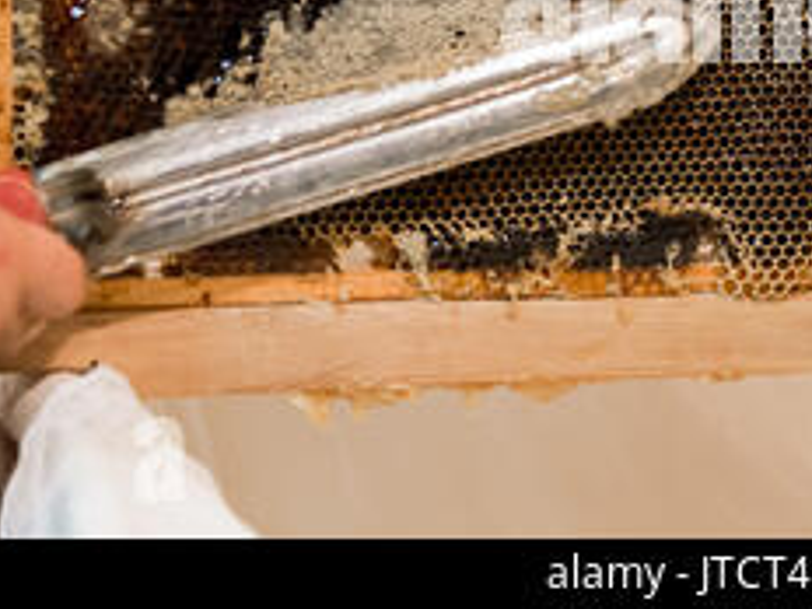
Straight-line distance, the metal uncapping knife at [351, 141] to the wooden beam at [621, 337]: 13.1 cm.
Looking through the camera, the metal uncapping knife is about 79.3 cm away.
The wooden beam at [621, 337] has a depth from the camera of 83.6 cm.
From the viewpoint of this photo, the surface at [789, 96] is 83.4 cm away.
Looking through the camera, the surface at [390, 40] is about 81.8 cm away.
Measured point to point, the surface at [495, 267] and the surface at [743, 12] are 13.6 cm apart.
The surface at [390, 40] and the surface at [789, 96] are 15.3 cm apart.
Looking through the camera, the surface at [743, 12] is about 82.6 cm away.
